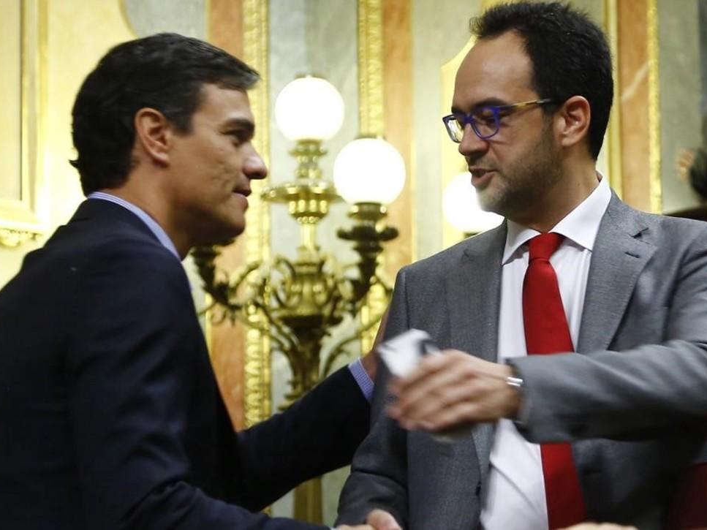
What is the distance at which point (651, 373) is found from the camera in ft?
8.08

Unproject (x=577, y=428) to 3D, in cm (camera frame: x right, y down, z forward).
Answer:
(33, 24, 243)

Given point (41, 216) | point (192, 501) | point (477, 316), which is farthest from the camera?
point (41, 216)

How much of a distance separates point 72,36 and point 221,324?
4.26 ft

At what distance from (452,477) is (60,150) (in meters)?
3.89

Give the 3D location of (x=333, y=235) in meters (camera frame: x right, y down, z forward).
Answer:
(-0.08, -0.12, 6.98)

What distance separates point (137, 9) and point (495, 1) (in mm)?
1509

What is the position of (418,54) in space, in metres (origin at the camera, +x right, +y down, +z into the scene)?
(0.28, -0.90, 7.04)

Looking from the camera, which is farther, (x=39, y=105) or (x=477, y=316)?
(x=39, y=105)

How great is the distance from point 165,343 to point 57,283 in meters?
0.22

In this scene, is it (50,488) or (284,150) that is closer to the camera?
(50,488)

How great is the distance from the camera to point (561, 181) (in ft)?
9.64

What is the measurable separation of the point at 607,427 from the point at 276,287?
11.9 ft

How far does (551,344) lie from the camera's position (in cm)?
271

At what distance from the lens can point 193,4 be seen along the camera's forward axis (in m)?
6.83

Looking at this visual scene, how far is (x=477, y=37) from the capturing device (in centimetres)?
308

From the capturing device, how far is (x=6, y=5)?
20.4 ft

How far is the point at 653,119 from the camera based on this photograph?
702 cm

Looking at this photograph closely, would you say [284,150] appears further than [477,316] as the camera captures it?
Yes

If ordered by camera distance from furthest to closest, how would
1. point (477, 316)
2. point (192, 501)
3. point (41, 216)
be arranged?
point (41, 216)
point (477, 316)
point (192, 501)

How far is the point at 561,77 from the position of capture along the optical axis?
2.99 m

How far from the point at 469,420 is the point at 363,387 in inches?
34.4

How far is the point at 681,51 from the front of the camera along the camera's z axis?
7.14 m
